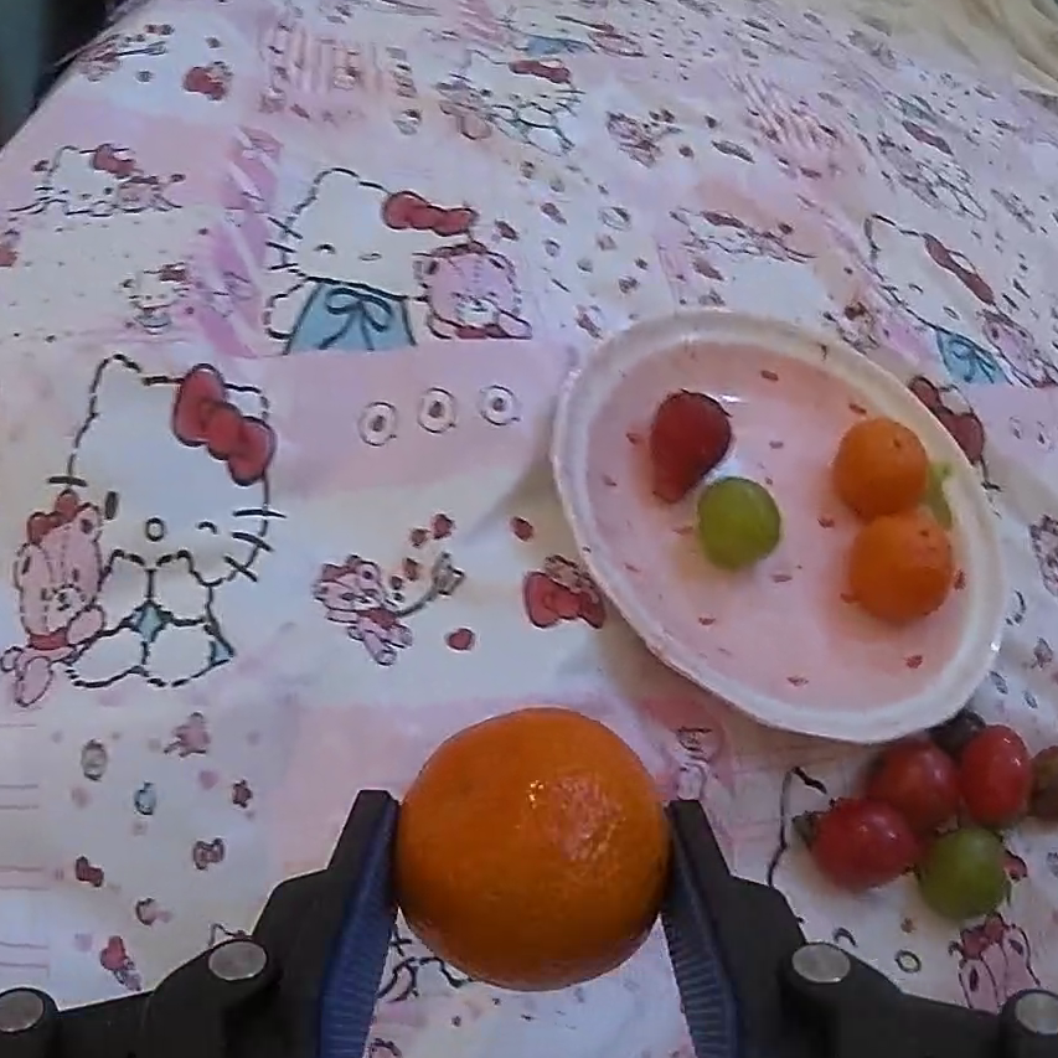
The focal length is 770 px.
Would turning the camera right swing it toward or away from the patterned cloth located at (145, 574)?
(A) toward
(B) away from
B
To keep a napkin apart from the green grape located at (738, 512), which side of the photo, right or left, should it be placed on?
(A) left
(B) right
A
Drag the patterned cloth located at (145, 574) horizontally toward the nearest side edge of the frame. Which of its sides is at the front, right or left?
(A) left
(B) right
A
If a marble started at the pink plate located at (772, 636) and rolled straight toward the left edge of the photo, would it cross the photo's centre line?
(A) no
(B) yes
B
